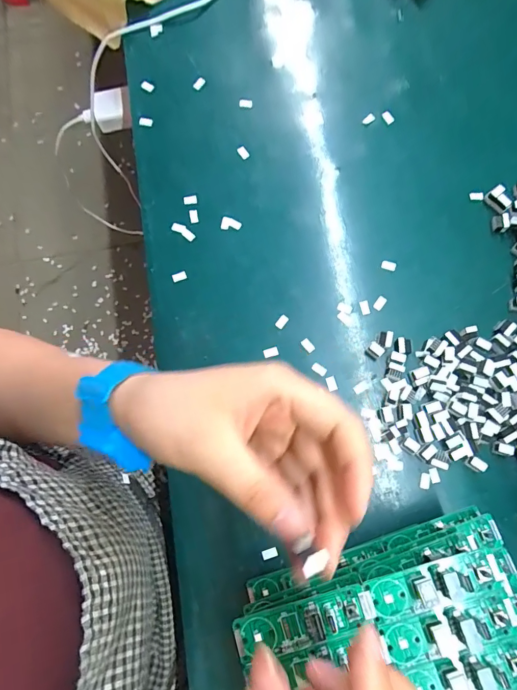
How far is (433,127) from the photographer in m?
0.403

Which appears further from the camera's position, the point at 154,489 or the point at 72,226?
the point at 72,226

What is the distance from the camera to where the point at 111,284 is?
111.3 cm

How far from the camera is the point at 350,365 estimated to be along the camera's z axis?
0.332 meters

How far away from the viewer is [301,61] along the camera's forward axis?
415 mm

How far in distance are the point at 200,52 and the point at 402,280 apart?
294 millimetres

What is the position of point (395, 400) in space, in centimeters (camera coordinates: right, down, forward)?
(10.7, 4.6, 31.2)

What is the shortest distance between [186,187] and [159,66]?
0.128 metres

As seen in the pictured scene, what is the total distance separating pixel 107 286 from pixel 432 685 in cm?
110.0

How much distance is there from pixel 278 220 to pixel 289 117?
0.101 meters

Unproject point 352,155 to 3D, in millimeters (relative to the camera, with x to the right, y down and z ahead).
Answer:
(85, -164, 390)

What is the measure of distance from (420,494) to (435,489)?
1.2 cm

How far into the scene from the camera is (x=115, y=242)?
113.5 centimetres

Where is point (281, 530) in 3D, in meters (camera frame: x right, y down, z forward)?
(0.010, 0.078, 0.159)

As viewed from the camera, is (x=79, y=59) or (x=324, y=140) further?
(x=79, y=59)

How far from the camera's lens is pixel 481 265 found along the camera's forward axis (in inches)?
13.96

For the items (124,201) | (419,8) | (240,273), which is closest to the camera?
(240,273)

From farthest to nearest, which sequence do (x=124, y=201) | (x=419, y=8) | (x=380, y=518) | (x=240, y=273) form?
(x=124, y=201), (x=419, y=8), (x=240, y=273), (x=380, y=518)

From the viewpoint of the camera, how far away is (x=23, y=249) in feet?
3.765

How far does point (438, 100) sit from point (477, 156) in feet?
0.222

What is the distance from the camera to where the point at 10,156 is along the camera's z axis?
4.088 ft

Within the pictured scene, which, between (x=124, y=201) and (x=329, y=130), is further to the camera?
(x=124, y=201)

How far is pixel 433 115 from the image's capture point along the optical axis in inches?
16.02
